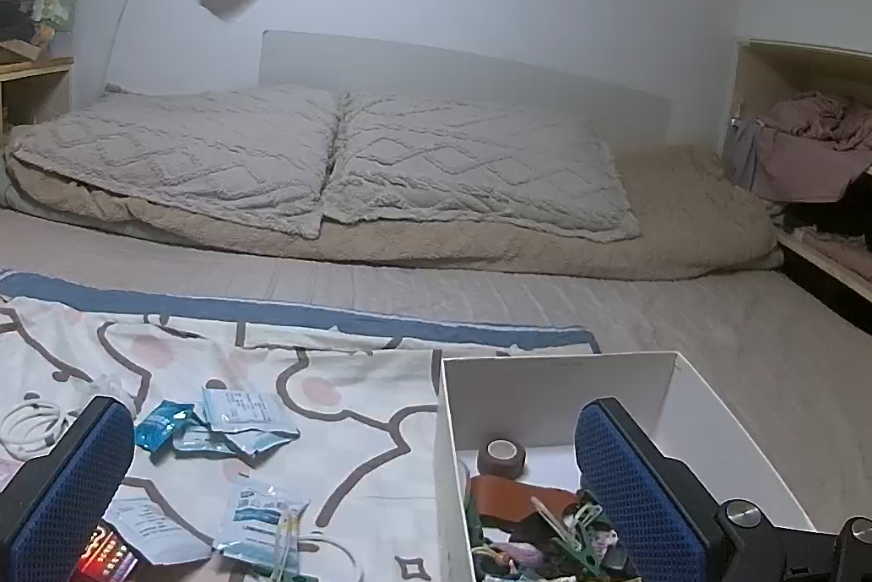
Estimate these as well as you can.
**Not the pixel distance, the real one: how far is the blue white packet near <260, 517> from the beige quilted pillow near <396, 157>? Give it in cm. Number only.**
78.8

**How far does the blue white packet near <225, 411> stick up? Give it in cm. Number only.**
2.9

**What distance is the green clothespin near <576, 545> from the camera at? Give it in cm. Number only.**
34.7

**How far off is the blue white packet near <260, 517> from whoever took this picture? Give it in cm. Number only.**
38.3

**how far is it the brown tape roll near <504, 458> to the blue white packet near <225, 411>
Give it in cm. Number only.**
28.0

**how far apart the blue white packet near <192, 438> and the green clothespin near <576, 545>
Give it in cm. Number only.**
36.4

